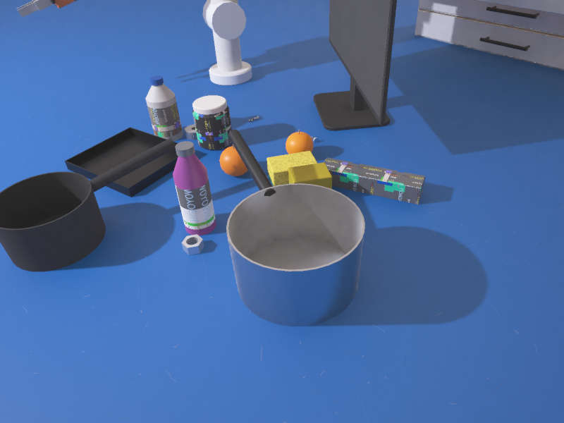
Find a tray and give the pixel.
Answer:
(120, 153)

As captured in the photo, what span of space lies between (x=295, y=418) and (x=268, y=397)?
43 mm

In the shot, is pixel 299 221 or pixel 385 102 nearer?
pixel 299 221

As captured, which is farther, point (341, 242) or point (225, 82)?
point (225, 82)

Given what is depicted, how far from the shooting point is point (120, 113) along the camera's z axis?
49.27 inches

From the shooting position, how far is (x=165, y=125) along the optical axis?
1.070m

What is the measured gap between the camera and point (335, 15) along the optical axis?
4.014 ft

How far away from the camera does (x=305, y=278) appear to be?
0.572 m

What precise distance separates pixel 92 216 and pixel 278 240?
0.326 m

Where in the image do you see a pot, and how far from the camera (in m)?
(54, 203), 0.859 m

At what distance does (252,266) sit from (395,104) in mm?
802

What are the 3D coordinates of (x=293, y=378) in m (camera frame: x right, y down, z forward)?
(0.015, 0.216, 0.570)

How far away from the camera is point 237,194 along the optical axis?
906 millimetres

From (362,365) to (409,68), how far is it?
1.105 meters

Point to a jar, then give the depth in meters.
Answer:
(212, 122), 1.005 meters

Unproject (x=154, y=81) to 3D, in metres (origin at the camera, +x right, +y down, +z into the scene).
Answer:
(-0.294, -0.301, 1.023)

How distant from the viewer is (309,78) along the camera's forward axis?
1.389m

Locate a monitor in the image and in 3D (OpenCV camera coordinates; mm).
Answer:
[363,60], at (181, -335, 984)

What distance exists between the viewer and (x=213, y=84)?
4.547 feet

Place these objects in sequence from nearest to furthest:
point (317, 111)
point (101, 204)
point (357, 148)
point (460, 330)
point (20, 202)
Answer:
1. point (460, 330)
2. point (20, 202)
3. point (101, 204)
4. point (357, 148)
5. point (317, 111)

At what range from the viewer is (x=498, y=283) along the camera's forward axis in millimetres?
682
